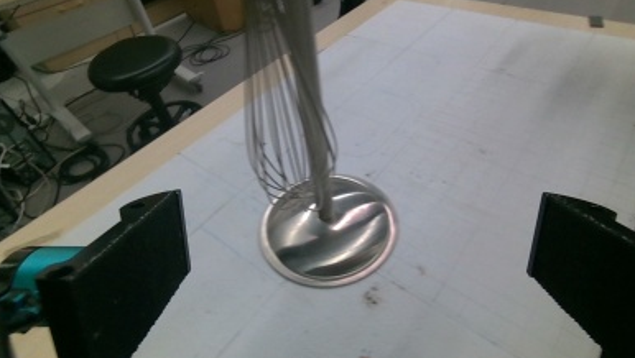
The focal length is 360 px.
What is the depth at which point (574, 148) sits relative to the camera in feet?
1.389

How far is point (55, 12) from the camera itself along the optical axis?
1621 mm

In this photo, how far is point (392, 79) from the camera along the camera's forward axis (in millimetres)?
569

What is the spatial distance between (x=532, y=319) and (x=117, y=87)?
1244mm

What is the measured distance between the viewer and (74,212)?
17.99 inches

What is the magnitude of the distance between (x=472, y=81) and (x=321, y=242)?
0.362 meters

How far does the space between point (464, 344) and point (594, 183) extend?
0.246 meters

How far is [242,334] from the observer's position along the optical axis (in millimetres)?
319

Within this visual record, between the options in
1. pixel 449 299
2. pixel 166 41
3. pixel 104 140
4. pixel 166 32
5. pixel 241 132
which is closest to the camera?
pixel 449 299

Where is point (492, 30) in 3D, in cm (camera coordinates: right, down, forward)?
(31.9, -27.1, 64.5)

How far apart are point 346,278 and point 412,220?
0.098m

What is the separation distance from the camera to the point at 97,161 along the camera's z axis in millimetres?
1523

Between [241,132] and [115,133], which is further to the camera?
[115,133]

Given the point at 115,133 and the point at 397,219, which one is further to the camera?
the point at 115,133

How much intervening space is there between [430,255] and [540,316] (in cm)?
10.3

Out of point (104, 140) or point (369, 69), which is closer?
point (369, 69)

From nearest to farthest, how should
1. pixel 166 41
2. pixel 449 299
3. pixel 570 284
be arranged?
pixel 570 284 → pixel 449 299 → pixel 166 41

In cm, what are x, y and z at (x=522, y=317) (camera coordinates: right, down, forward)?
(17.5, 11.9, 29.8)

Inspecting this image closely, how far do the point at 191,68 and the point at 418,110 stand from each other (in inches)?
70.15

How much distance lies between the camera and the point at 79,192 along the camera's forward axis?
0.485m

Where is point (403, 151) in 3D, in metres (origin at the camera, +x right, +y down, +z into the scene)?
(0.110, -0.034, 0.453)

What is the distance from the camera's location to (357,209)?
0.392 m

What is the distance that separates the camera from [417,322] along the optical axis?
1.004ft
